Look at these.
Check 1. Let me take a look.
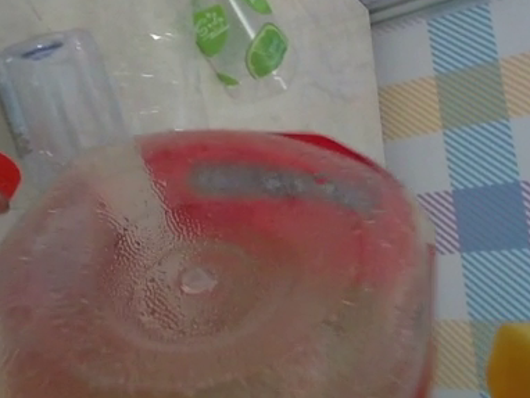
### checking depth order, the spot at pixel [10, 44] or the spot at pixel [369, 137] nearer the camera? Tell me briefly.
the spot at pixel [10, 44]

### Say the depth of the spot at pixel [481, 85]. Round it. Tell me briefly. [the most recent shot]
Roughly 0.79 m from the viewpoint.

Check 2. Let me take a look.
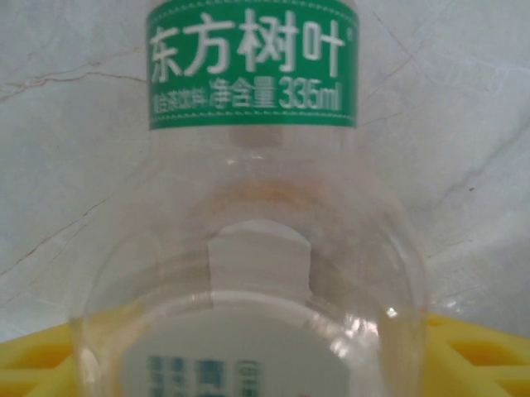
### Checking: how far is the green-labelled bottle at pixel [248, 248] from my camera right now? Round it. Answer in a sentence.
It's roughly 0.09 m from the lens.

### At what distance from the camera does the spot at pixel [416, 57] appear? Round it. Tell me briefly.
Roughly 0.09 m.

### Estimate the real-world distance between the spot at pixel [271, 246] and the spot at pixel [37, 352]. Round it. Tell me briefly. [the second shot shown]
approx 0.06 m

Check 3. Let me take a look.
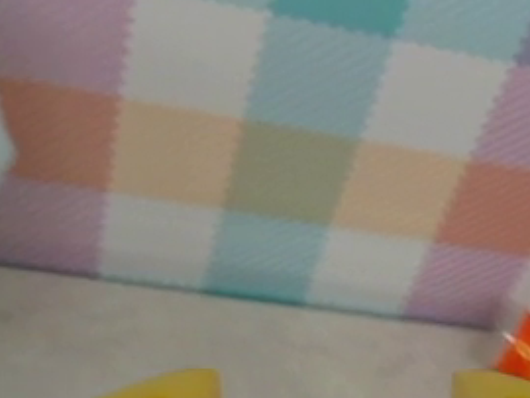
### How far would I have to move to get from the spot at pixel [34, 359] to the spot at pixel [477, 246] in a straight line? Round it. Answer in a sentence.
I'd say 0.35 m.

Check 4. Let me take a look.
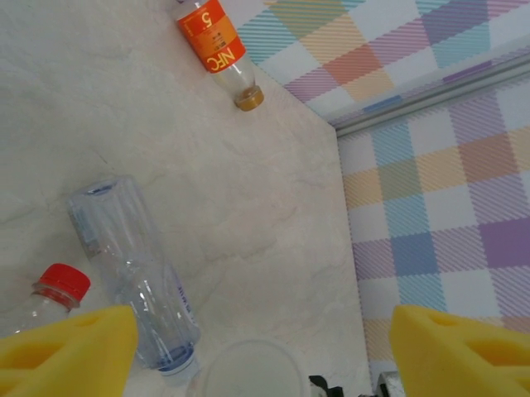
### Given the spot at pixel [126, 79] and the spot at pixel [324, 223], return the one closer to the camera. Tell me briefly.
The spot at pixel [126, 79], by the look of it.

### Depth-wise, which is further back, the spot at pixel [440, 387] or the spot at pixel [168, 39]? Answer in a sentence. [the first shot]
That's the spot at pixel [440, 387].

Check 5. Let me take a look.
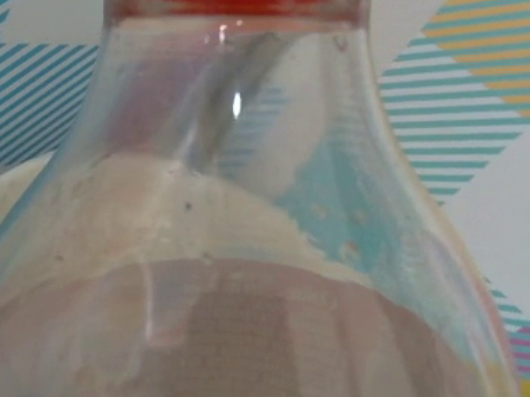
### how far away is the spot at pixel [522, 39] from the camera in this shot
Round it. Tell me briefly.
Depth: 0.33 m.

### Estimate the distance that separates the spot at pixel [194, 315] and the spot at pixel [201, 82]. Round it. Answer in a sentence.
My estimate is 0.03 m.

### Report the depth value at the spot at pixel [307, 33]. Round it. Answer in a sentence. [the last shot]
That's 0.06 m.

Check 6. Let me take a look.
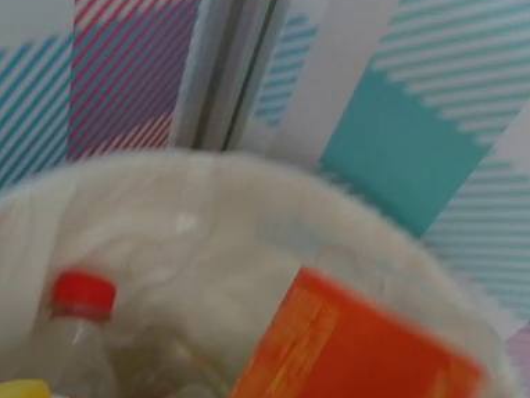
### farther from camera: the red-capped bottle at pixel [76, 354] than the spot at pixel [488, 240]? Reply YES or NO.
NO

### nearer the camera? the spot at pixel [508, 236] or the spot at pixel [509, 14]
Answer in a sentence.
The closer one is the spot at pixel [509, 14].

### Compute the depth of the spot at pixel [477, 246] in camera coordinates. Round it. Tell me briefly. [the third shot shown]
Looks like 0.64 m.

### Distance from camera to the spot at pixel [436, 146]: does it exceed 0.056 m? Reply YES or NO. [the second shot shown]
YES

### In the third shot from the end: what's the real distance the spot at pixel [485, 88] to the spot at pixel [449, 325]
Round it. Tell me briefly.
Somewhere around 0.77 m.

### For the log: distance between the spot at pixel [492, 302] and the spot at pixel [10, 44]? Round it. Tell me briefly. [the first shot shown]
Just about 0.68 m.

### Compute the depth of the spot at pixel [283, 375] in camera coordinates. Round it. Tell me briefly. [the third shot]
Roughly 0.61 m.

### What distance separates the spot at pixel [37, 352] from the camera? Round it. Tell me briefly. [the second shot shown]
Approximately 0.07 m.

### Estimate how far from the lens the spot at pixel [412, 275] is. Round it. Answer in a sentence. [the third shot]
The spot at pixel [412, 275] sits about 0.66 m away.

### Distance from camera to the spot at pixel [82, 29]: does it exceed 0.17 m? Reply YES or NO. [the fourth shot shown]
YES

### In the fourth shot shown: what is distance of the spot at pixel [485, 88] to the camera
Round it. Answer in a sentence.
The depth is 0.67 m.

